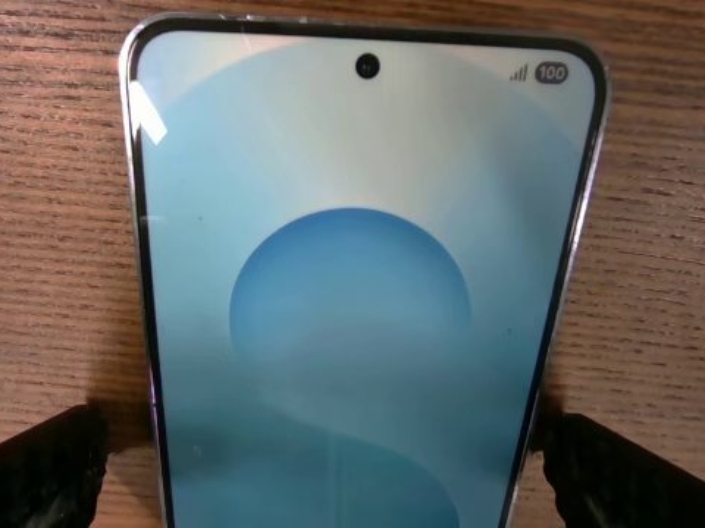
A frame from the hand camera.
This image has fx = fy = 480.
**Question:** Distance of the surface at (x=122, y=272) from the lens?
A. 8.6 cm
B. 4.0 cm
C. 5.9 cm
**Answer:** A

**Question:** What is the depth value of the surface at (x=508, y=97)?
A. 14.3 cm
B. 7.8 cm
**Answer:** B

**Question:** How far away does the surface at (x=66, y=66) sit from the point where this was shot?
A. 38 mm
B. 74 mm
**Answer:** B

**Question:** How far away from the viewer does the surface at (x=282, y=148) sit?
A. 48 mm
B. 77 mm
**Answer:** B

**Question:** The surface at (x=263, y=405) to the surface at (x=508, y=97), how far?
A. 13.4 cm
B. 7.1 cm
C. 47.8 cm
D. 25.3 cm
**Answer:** B

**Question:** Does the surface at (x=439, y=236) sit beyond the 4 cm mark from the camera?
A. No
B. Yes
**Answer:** B

